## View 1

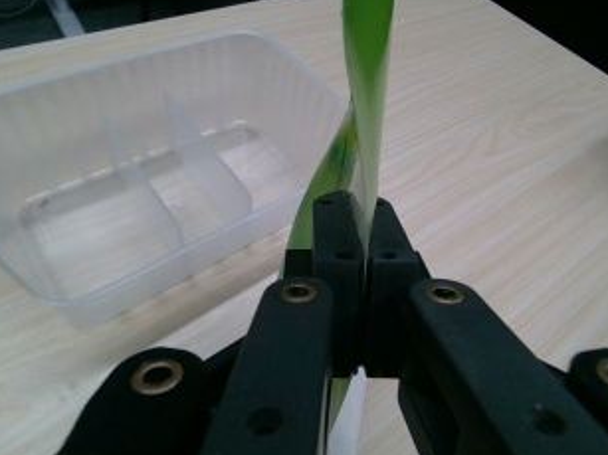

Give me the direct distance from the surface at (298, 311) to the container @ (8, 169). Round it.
13 inches
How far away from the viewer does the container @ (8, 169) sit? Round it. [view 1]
12 inches
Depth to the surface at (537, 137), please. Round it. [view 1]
19 inches
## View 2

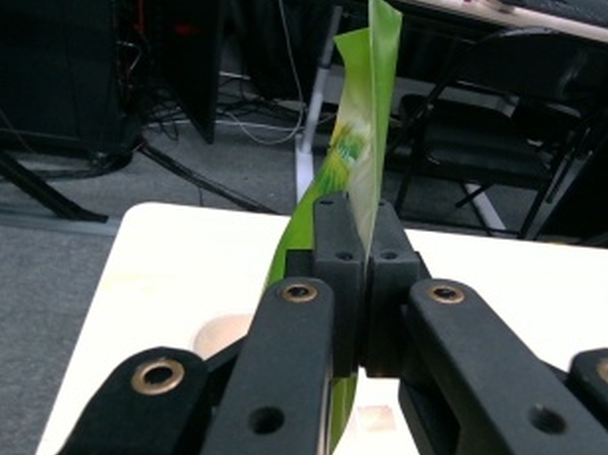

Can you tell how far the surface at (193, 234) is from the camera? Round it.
16 inches
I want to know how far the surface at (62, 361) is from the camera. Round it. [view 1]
11 inches
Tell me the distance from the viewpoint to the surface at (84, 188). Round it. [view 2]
54 inches
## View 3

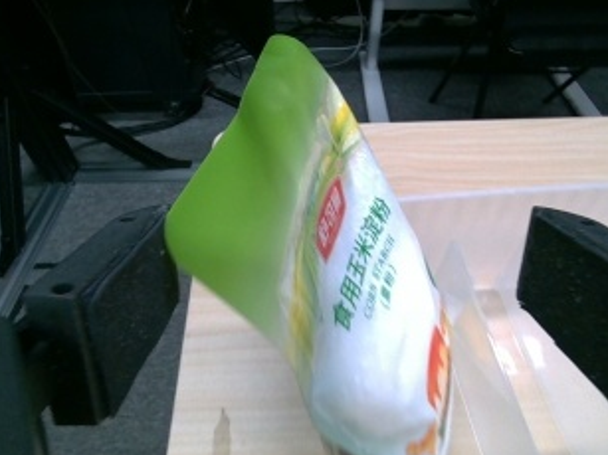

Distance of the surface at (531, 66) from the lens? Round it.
39 inches
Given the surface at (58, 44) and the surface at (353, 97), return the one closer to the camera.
the surface at (58, 44)
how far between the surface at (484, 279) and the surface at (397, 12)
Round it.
70 inches
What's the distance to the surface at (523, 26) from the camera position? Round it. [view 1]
25 inches
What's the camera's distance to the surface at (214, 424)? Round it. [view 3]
10 inches
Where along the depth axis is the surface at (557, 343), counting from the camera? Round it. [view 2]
15 inches
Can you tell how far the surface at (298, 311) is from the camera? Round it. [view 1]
3 inches
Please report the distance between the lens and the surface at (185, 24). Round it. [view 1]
20 inches
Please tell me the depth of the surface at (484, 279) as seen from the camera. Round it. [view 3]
12 inches
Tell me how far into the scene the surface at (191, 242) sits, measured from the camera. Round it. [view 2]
16 inches
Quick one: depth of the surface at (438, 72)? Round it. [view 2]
59 inches
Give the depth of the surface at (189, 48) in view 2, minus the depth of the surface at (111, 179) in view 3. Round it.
10 inches
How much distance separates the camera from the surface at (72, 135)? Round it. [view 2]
54 inches
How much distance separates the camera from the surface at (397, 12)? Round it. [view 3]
71 inches
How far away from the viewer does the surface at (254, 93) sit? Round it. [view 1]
15 inches
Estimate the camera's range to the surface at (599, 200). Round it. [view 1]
17 inches
